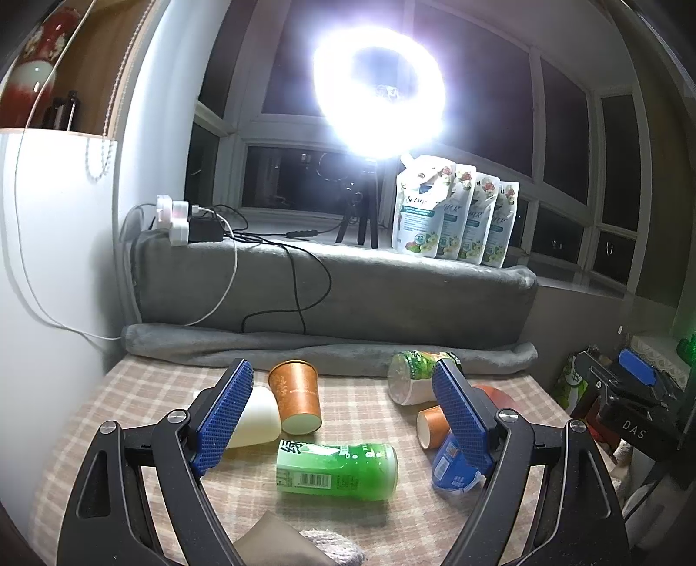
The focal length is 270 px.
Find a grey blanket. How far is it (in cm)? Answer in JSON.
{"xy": [179, 345], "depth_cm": 38.5}
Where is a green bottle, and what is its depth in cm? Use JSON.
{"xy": [363, 470], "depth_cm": 21.0}
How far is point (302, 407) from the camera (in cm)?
29.5
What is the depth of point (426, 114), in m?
0.447
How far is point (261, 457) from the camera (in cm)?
26.2
